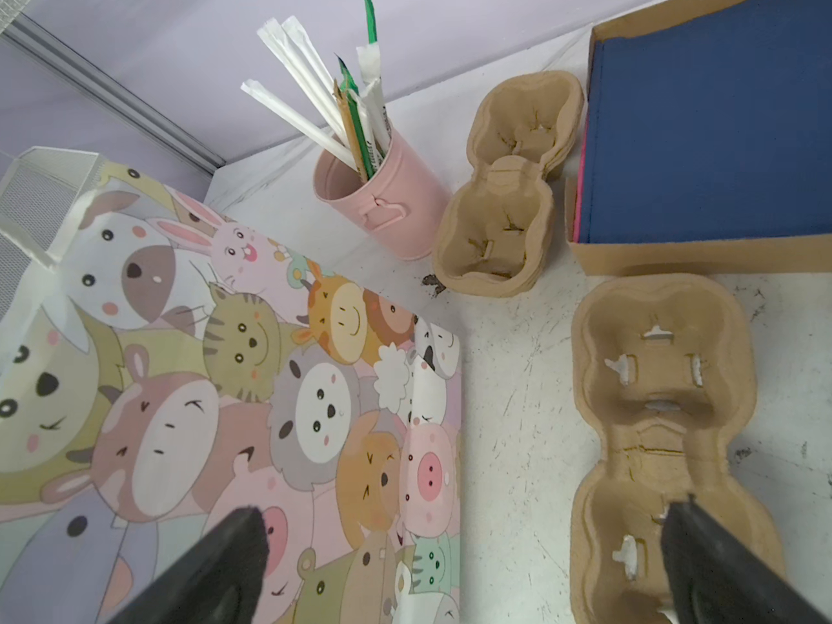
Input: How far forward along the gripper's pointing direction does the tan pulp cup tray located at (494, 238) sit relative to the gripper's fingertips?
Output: 12.6 inches.
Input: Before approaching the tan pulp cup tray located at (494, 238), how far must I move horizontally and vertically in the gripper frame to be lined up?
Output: You'd move 1.5 inches right and 2.6 inches down.
